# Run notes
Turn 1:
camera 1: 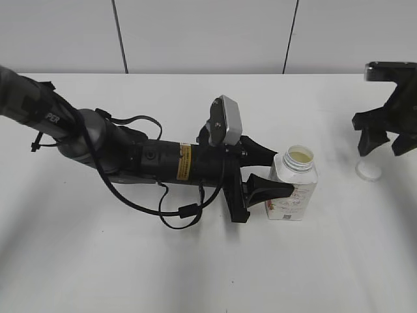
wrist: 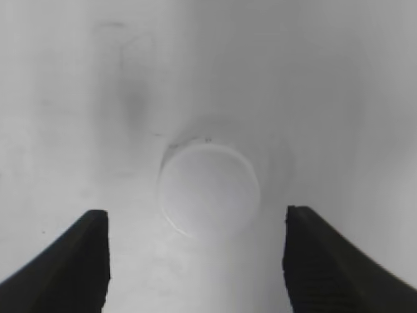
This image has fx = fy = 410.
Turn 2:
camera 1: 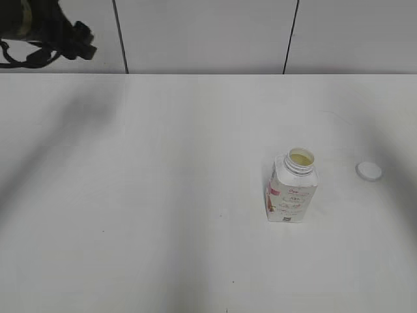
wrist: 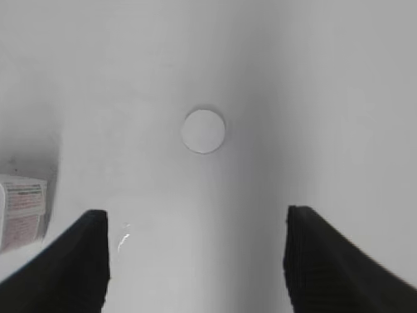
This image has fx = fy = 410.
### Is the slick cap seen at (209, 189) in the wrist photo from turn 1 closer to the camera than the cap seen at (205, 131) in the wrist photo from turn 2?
yes

